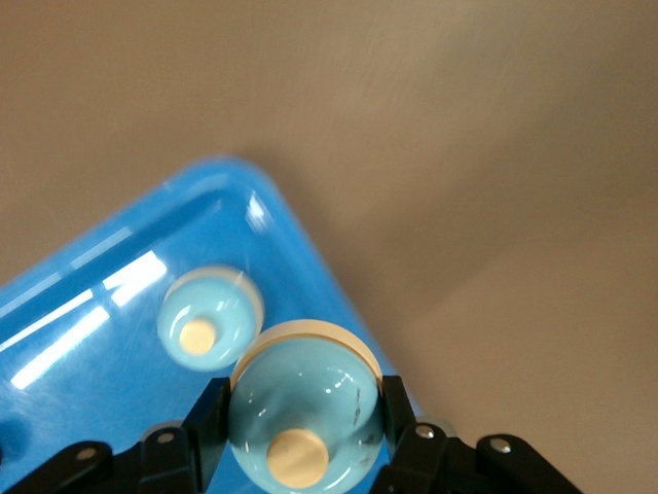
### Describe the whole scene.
A shiny blue tray lies on a plain brown surface, with light reflecting off it. Two glossy, pale blue rounded objects with tan rims and tan circles are in view, one larger than the other. Black gripper fingers come in from the bottom on either side of the larger one.

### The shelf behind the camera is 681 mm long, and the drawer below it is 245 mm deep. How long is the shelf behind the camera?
The shelf is 681 mm long.

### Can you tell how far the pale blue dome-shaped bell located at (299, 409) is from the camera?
5.0 inches

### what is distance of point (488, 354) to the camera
11.1 inches

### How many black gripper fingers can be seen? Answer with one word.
Two

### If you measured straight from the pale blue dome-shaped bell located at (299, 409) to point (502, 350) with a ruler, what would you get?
8.1 inches

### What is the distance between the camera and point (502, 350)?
11.1 inches

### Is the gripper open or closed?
Partly open, around an object

